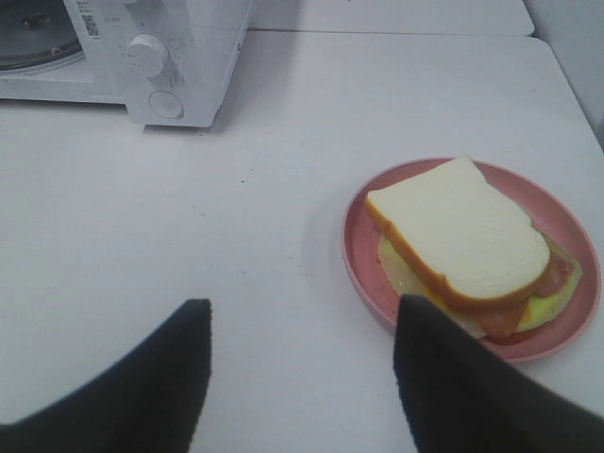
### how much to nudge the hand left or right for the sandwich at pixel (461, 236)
right by 12.7 centimetres

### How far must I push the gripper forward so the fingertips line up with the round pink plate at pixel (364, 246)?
27.5 centimetres

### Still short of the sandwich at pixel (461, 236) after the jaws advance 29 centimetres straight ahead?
no

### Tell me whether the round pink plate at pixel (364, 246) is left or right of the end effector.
right

